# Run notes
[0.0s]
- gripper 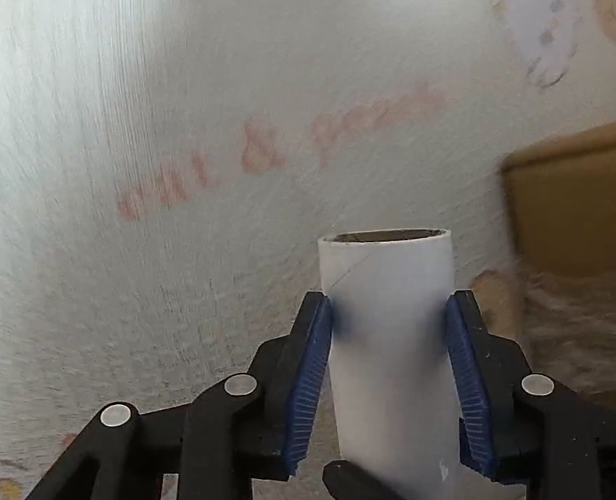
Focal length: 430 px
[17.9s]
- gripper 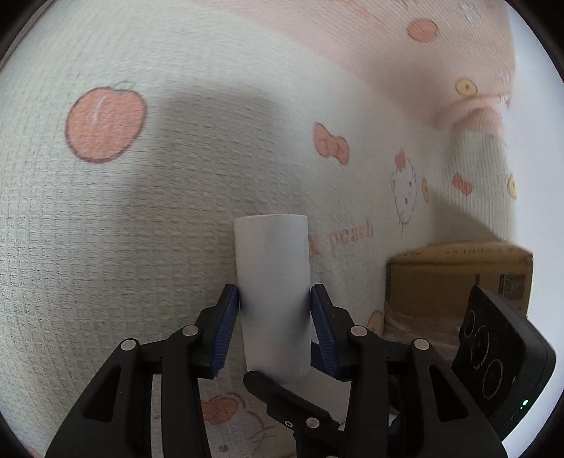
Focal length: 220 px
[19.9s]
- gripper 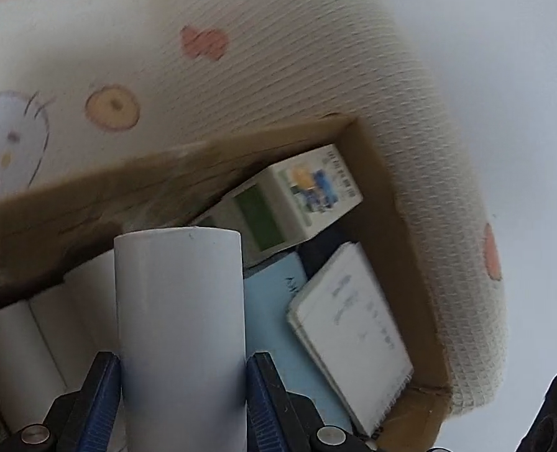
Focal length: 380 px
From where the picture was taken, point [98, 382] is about 89 millimeters away.
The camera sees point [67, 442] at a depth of 63 millimeters.
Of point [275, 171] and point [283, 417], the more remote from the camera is point [275, 171].
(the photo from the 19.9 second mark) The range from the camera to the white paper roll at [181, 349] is 101 millimeters.
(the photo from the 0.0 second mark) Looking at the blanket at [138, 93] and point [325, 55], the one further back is point [325, 55].
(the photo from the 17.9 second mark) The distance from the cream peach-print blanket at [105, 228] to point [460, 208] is 582 millimeters.
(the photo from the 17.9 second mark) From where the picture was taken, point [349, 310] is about 211 millimeters away.
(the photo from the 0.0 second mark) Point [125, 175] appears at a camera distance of 157 millimeters.
